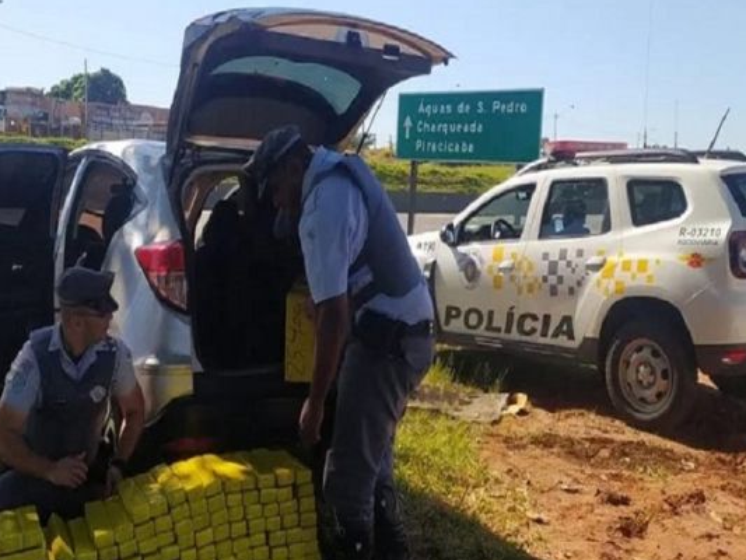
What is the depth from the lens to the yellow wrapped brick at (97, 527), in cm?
306.6
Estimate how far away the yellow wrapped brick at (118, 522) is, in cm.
305.5
